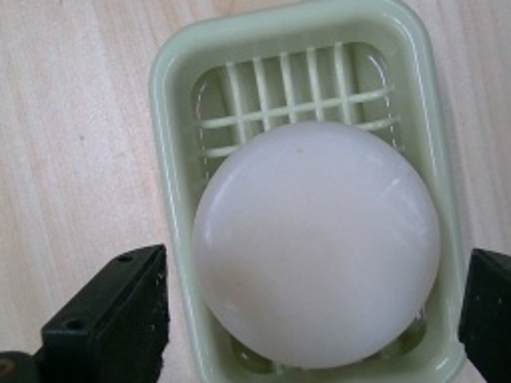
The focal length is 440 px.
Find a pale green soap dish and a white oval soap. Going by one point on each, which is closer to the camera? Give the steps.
Pale green soap dish: pixel (327, 59), depth ≈ 14.0 cm
White oval soap: pixel (317, 237), depth ≈ 11.0 cm
Compare the depths: 11.0 < 14.0
Closer: white oval soap
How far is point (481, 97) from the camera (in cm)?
15.7
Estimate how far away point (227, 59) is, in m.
0.133
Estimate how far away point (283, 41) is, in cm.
12.9
